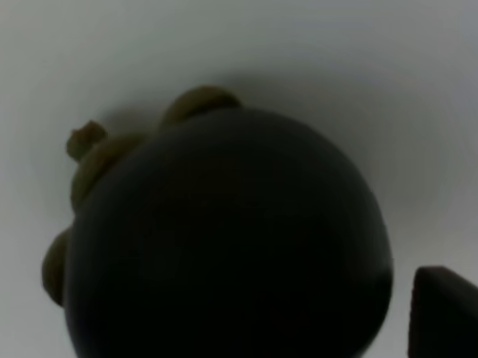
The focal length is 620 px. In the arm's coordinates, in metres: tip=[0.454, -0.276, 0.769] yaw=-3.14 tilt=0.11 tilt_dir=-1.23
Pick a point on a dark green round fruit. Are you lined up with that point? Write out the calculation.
Dark green round fruit: pixel (226, 247)
Going straight down, the gripper lands at: (199, 306)
Offset right in the picture ≈ 0.004 m
Offset up in the picture ≈ 0.016 m
Picture right, in the arm's axes = (cos(yaw), sin(yaw)) = (cos(-3.14), sin(-3.14)) = (-1.000, -0.002)
Picture up, in the arm's axes = (-sin(yaw), cos(yaw)) = (0.002, -1.000)
Move = offset right × picture right + offset up × picture up = 0.004 × (-1.000, -0.002) + 0.016 × (0.002, -1.000) = (-0.004, -0.016) m
New position = tip + move = (0.454, -0.276) + (-0.004, -0.016) = (0.450, -0.292) m
Distance to move = √((-0.004)² + (-0.016)²) = 0.016 m
Lined up (within 0.02 m)? 0.016 < 0.02, so yes
